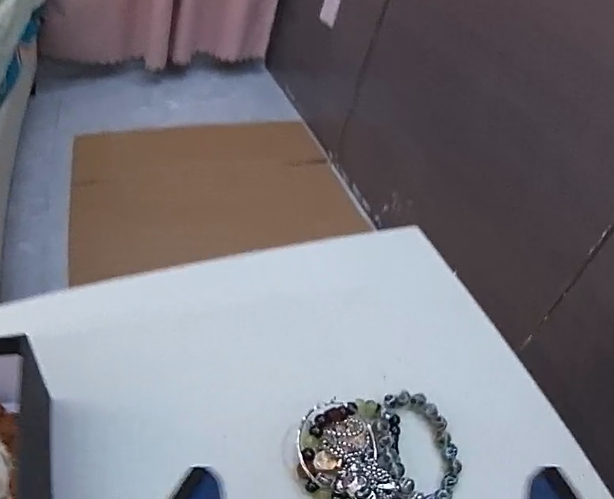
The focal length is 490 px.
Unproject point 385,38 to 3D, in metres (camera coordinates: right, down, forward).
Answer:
(0.159, -0.482, 1.020)

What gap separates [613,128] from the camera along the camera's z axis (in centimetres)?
54.5

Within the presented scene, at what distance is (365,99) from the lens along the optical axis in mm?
1119

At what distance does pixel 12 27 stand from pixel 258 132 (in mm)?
742

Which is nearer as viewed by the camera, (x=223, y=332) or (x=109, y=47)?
(x=223, y=332)

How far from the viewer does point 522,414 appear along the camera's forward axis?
282 mm

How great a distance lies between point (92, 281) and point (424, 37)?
0.786 m

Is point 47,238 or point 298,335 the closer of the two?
point 298,335

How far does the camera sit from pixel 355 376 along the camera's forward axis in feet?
0.939

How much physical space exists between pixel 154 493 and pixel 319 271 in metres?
0.190

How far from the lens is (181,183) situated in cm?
112.3

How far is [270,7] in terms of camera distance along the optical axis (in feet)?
4.894

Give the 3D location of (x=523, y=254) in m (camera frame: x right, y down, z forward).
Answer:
(0.337, 0.000, 0.715)

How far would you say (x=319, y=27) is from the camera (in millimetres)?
1300

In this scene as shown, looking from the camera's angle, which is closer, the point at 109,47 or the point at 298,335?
the point at 298,335

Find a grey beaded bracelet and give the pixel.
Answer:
(431, 449)

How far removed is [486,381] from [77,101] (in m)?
1.460

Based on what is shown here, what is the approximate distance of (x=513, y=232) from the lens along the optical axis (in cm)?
73.3

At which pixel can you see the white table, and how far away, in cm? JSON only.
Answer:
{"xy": [225, 338], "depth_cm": 29.1}
